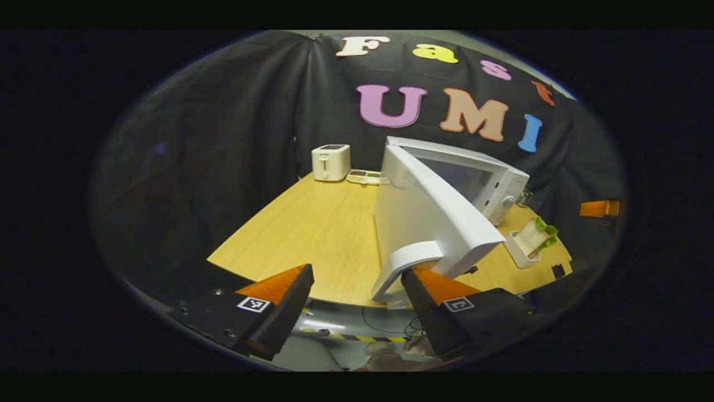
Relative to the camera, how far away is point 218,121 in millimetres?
385

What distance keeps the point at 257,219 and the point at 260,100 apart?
1.730ft

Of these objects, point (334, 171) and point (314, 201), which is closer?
point (314, 201)

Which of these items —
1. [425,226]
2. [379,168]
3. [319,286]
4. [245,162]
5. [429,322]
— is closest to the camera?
[429,322]

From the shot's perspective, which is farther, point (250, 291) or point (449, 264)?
point (449, 264)

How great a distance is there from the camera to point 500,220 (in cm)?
41.8

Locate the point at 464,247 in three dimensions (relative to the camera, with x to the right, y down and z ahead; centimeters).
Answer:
(7.0, 3.1, 9.5)

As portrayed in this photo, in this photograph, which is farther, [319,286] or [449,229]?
[319,286]

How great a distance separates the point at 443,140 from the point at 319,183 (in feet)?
1.95

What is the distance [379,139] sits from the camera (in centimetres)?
76.5

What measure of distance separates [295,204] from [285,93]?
591mm

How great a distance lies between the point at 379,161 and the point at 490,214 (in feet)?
1.85

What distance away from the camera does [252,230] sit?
0.37 metres

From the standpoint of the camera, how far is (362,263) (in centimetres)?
32.6

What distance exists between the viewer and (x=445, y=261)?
113 mm

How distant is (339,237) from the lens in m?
0.39

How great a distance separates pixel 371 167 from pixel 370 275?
64.6 centimetres

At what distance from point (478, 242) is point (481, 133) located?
862mm

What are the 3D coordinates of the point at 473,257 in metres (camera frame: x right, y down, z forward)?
(0.081, 0.041, 0.097)

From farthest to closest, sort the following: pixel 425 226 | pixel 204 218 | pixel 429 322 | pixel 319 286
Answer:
pixel 204 218 → pixel 319 286 → pixel 425 226 → pixel 429 322

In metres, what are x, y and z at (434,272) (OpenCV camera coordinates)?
(0.064, 0.062, 0.123)

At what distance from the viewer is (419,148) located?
33.3 cm

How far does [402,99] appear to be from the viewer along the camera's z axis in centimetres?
63.6
